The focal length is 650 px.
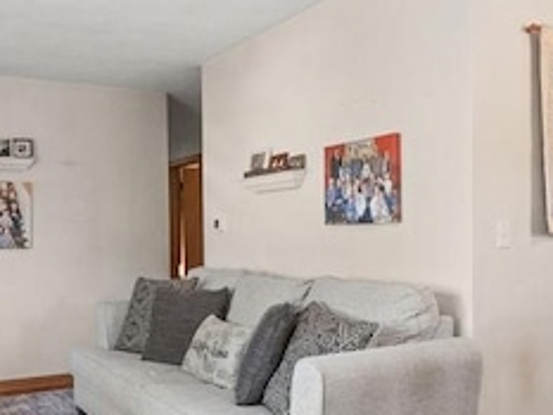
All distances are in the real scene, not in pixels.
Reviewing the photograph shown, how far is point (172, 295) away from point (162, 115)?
229 centimetres

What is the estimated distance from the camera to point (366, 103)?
10.3 ft

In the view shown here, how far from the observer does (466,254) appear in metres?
2.65

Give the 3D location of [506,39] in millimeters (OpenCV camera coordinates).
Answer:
(905, -669, 2759)

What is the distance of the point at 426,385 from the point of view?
2371 millimetres

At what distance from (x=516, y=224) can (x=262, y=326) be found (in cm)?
112

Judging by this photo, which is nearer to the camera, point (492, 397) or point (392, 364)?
point (392, 364)

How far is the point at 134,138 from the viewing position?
17.1 feet

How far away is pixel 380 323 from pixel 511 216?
720 millimetres

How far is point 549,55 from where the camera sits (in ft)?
9.37

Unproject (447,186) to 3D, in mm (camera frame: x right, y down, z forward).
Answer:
(678, -80, 2742)

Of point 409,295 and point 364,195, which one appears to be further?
point 364,195

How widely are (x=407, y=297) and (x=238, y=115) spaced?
1952mm

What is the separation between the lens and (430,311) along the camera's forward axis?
102 inches

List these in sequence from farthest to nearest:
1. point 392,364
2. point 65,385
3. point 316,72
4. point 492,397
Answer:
point 65,385, point 316,72, point 492,397, point 392,364

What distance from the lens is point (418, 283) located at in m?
2.85

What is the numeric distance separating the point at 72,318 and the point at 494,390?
3.28 meters

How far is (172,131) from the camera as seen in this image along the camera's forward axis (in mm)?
6221

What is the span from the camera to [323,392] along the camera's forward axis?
210cm

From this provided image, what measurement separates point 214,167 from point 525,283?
2222 millimetres

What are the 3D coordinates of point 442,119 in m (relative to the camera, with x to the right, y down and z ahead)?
(0.66, -0.35, 2.77)

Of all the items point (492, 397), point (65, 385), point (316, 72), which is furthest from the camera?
point (65, 385)

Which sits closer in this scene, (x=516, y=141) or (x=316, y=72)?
(x=516, y=141)
